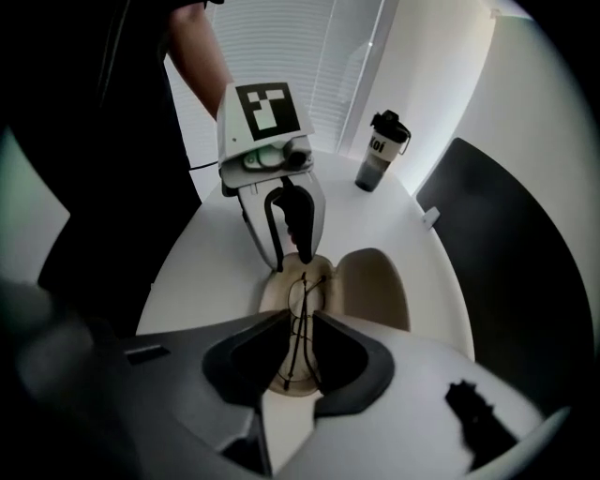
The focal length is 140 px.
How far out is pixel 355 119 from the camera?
433mm

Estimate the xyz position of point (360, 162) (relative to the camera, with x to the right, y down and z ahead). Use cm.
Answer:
(24.7, -32.7, 53.0)

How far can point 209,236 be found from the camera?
221 mm

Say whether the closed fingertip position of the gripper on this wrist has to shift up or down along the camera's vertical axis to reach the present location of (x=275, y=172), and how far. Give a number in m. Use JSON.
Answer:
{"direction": "up", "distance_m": 0.125}

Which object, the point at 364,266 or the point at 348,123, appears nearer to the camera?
the point at 364,266

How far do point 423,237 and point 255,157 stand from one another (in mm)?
418

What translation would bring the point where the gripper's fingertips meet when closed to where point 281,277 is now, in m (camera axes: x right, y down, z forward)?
(-0.020, -0.003, 0.072)

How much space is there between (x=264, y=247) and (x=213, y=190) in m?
0.259

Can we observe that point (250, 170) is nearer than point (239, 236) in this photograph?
Yes

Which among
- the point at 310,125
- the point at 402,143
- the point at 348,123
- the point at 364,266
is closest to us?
the point at 310,125

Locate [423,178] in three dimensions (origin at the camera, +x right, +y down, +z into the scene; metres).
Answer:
(0.608, -0.307, 0.547)

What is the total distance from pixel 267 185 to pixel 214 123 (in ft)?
2.214

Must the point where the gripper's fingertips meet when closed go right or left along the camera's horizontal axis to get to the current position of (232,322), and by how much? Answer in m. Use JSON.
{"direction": "left", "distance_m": 0.036}

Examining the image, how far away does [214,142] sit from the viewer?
0.538m

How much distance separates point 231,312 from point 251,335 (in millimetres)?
125

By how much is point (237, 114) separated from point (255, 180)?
0.064 meters

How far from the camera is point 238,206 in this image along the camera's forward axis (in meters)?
0.273

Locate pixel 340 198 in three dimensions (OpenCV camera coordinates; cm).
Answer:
(9.7, -10.4, 34.1)

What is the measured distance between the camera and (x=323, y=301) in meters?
0.174

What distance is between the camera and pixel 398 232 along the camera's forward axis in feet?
0.995

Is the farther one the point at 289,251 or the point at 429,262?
the point at 429,262

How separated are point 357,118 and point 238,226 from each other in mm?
587

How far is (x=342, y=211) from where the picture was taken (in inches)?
12.25

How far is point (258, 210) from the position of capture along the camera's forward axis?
5.51 inches

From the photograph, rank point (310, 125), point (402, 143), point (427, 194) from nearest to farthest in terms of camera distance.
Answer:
point (310, 125), point (402, 143), point (427, 194)

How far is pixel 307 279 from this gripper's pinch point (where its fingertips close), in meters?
0.085

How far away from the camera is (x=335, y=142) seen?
1.756 ft
